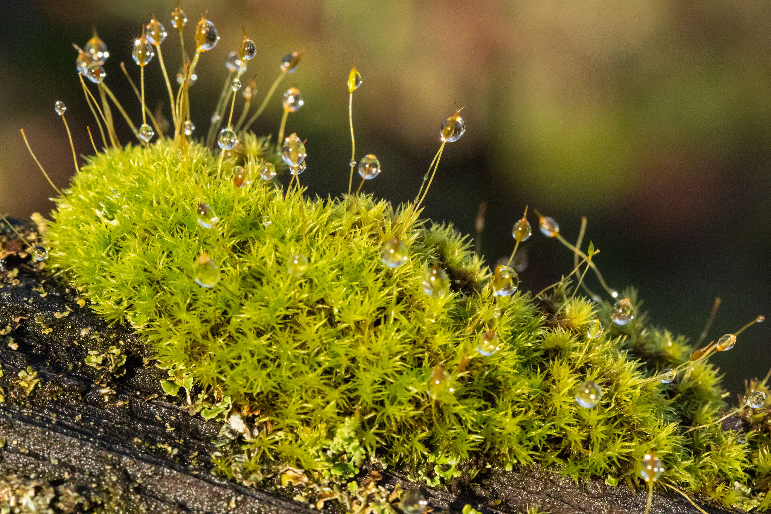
Input: I need the length of the green moss clump. In cm, please.
Output: Approx. 6.0 cm.
